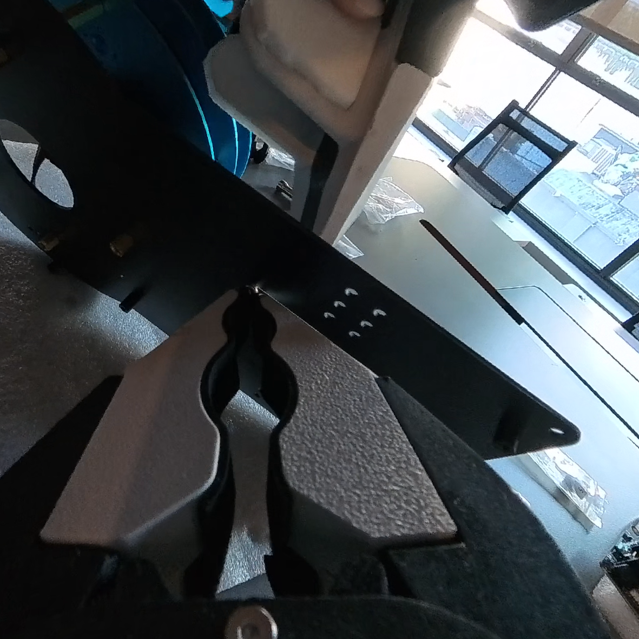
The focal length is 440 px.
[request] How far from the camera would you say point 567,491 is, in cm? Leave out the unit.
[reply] 31.1
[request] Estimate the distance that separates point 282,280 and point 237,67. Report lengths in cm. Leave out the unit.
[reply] 7.7
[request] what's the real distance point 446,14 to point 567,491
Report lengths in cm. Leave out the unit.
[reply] 29.5
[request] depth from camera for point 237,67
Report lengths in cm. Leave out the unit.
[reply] 14.9
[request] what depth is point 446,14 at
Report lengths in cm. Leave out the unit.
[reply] 13.2
